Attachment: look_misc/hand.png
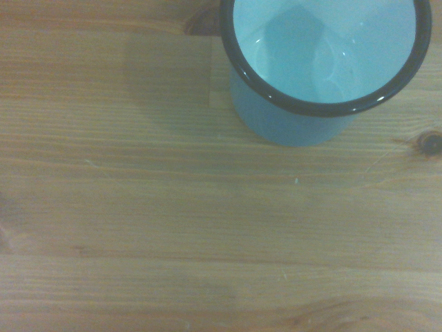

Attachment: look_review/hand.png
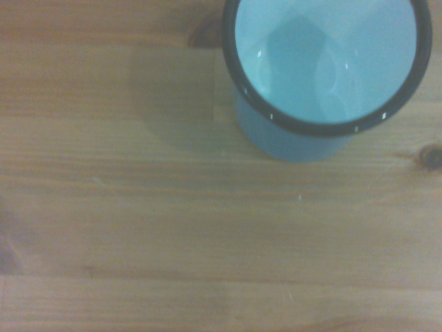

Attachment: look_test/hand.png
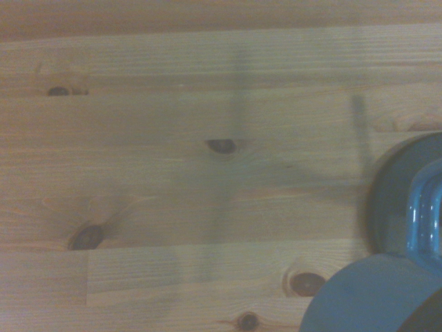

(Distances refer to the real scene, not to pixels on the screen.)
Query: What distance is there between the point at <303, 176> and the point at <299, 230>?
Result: 4.7 centimetres or so.
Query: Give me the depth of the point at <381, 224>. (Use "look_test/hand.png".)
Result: Roughly 35.6 centimetres.
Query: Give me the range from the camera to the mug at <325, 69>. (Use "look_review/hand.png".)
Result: Depth: 26.2 centimetres.
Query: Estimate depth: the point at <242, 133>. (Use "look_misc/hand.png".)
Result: 25.2 centimetres from the camera.
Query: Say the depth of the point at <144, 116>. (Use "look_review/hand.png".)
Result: Maybe 26.0 centimetres.
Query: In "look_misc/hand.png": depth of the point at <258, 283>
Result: Depth: 23.7 centimetres.
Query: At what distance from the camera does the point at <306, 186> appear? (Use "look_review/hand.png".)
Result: 25.1 centimetres from the camera.
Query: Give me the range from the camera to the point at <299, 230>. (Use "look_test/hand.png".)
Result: Looks like 36.2 centimetres.
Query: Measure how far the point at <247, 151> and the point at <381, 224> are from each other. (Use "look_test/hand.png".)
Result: Around 13.0 centimetres, point to point.
